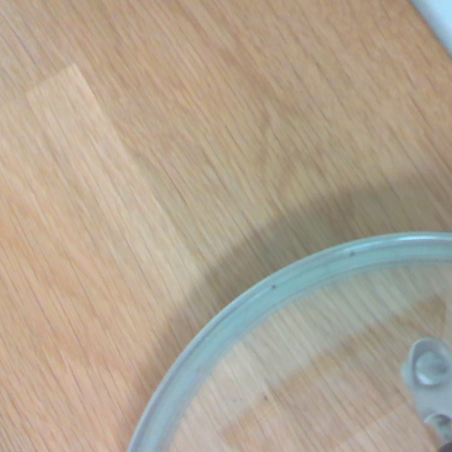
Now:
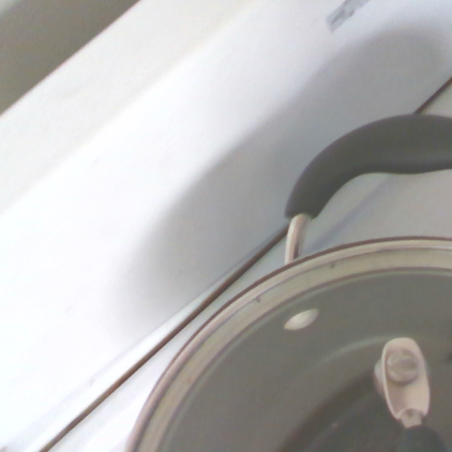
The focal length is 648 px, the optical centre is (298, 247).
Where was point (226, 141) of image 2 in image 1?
out of view
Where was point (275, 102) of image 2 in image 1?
out of view
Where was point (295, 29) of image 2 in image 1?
out of view
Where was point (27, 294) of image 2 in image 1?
out of view
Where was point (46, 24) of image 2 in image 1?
out of view
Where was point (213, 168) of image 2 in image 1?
out of view
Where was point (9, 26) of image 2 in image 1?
out of view
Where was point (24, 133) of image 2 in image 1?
out of view
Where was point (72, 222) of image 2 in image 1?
out of view
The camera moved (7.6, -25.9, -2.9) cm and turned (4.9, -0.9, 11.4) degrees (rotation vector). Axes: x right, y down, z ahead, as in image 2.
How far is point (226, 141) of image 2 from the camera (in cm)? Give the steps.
In image 1: out of view, so can't triangulate
Depth: about 26.0 cm
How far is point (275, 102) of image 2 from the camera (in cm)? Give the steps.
In image 1: out of view, so can't triangulate
Depth: about 26.3 cm
